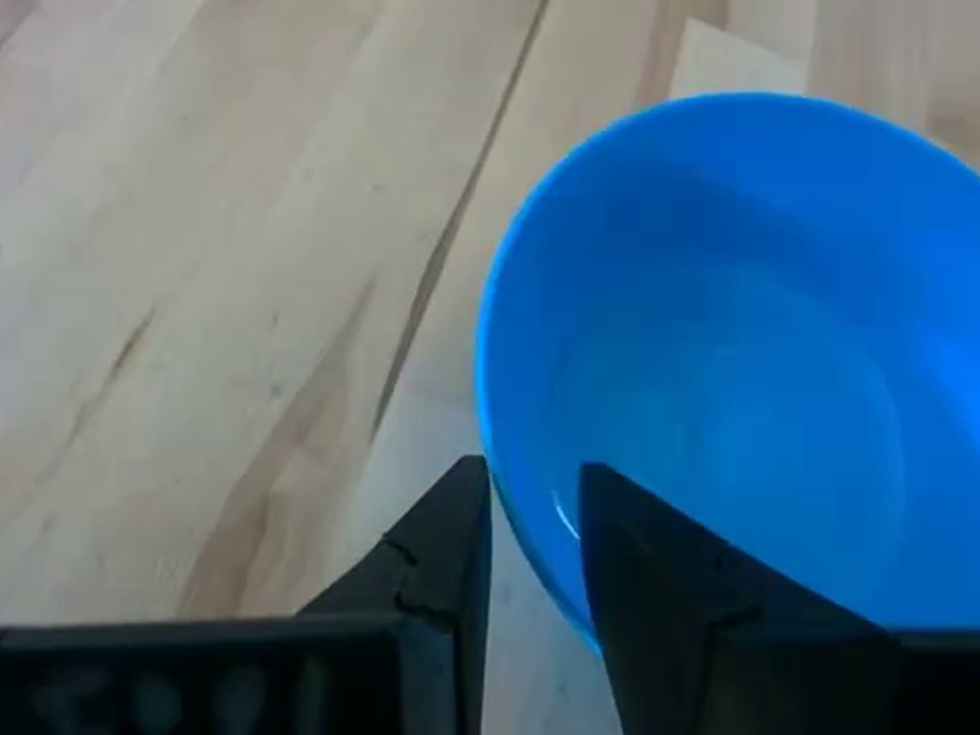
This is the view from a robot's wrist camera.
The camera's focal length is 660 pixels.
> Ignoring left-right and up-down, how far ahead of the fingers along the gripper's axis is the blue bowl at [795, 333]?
5.3cm more.
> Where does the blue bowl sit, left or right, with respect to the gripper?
Right for the blue bowl.
